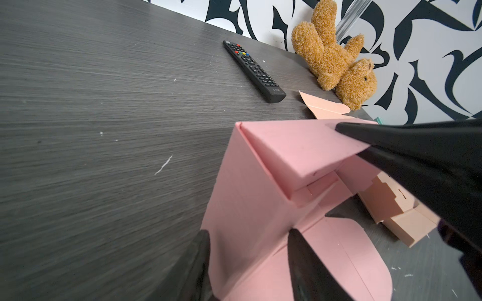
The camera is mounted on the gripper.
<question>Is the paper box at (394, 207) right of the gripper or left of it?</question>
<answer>right</answer>
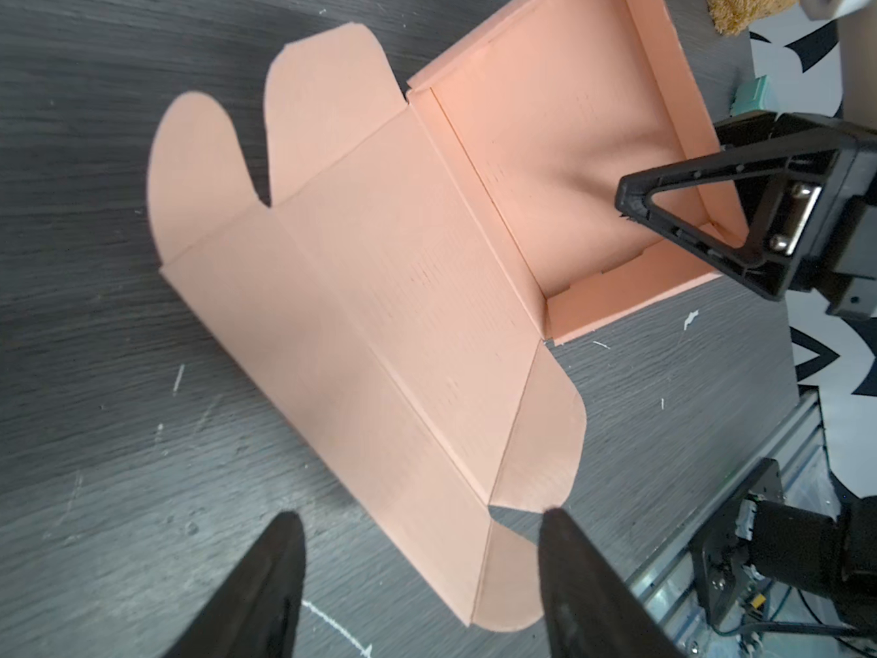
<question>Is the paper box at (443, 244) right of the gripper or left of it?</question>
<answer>right</answer>
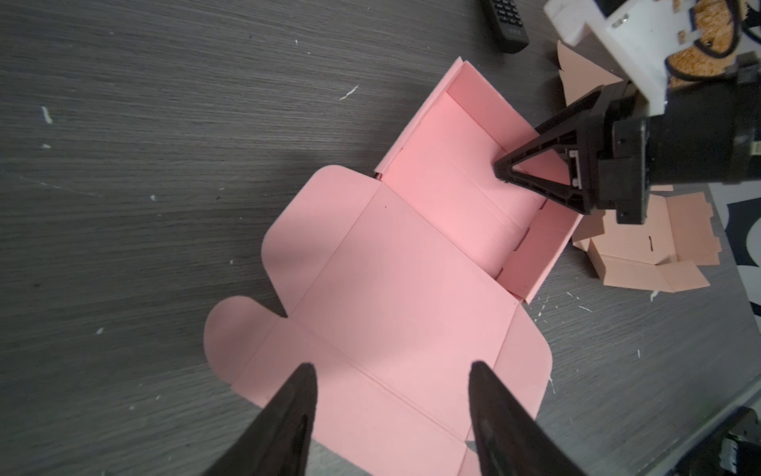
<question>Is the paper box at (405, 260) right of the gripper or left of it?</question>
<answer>right</answer>
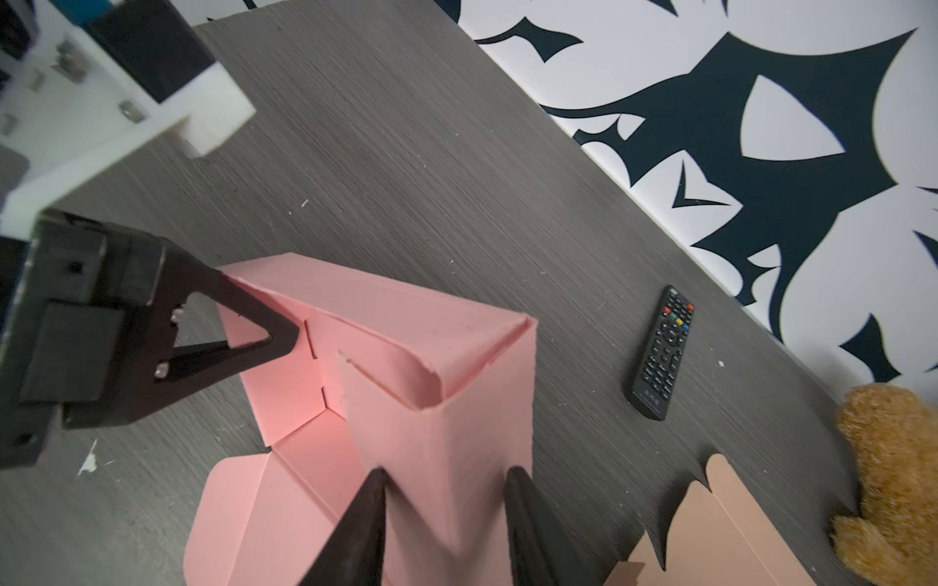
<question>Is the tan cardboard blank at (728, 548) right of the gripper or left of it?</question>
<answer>right</answer>
